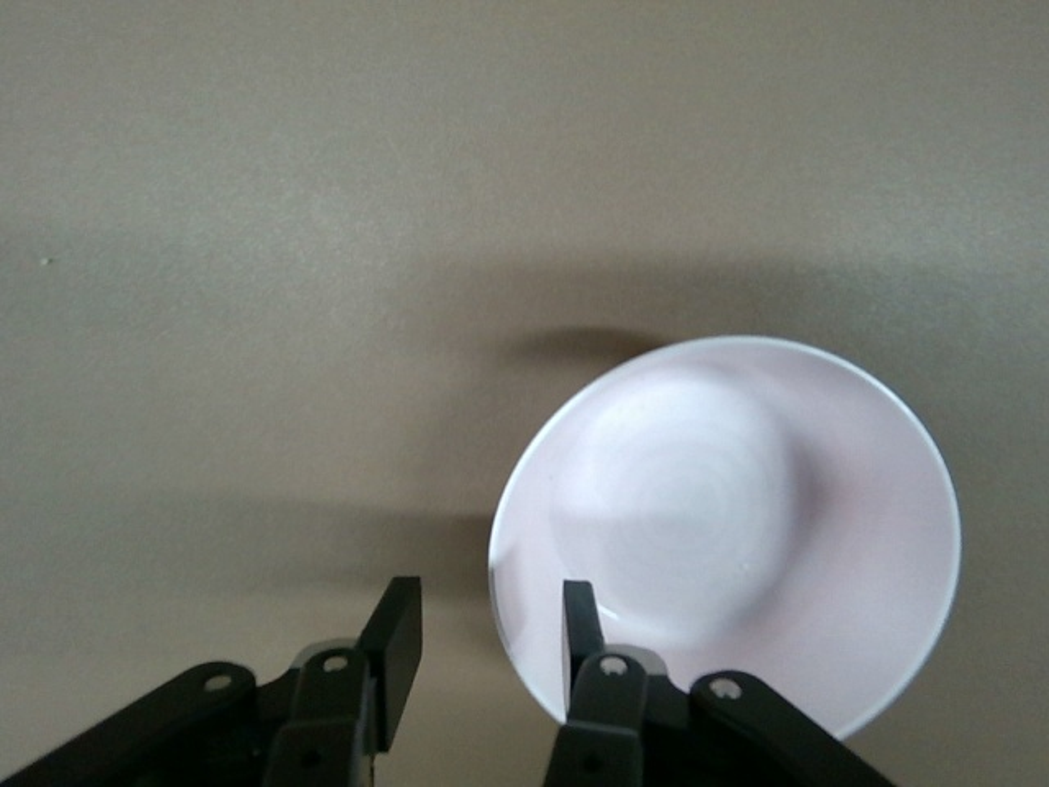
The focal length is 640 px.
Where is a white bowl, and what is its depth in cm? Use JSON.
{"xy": [751, 504], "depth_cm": 20.9}
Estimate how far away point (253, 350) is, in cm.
19.7
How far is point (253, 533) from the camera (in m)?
0.21
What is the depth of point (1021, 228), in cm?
19.4
